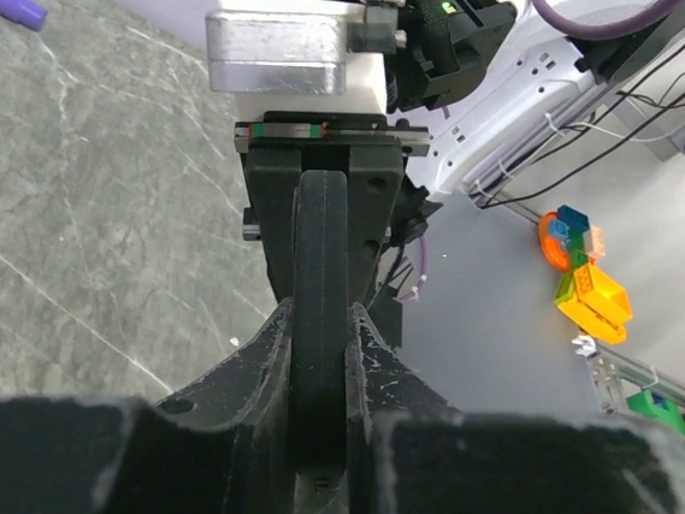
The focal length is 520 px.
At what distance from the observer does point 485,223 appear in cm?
90.2

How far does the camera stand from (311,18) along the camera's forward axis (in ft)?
0.487

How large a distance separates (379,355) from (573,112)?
2.611 ft

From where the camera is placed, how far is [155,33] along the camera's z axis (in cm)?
69.7

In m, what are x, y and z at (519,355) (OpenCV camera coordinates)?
(0.254, 0.142, 0.742)

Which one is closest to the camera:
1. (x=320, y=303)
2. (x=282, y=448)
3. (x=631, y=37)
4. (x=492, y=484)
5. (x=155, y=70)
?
(x=492, y=484)

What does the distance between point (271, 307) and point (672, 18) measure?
439 millimetres

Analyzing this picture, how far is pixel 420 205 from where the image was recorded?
0.539 m

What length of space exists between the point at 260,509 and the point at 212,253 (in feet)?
1.623

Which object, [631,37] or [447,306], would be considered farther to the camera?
[447,306]

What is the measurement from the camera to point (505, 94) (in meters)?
0.483

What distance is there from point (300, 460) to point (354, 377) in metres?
0.028

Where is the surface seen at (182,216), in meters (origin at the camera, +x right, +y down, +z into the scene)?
(-0.169, -0.043, 0.552)

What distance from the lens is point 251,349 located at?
0.343 ft

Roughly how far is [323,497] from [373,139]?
5.37 inches

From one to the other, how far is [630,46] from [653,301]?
48.47 inches

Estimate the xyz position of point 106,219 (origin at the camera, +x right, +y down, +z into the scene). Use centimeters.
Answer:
(-22.7, -3.6, 50.1)

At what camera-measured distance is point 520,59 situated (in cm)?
47.5

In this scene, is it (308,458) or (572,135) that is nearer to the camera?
(308,458)

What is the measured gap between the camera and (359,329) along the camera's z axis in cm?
11.7

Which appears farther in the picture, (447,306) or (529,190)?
(529,190)

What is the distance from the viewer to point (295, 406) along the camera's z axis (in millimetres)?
107

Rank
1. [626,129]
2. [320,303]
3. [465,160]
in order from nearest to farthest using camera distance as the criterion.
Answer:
[320,303] < [465,160] < [626,129]
